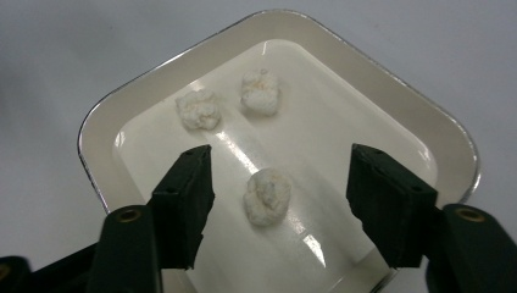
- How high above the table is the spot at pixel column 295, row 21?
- 0.016 m
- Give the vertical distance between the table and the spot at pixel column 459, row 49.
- 0.000 m
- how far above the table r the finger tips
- 0.024 m
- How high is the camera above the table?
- 0.126 m
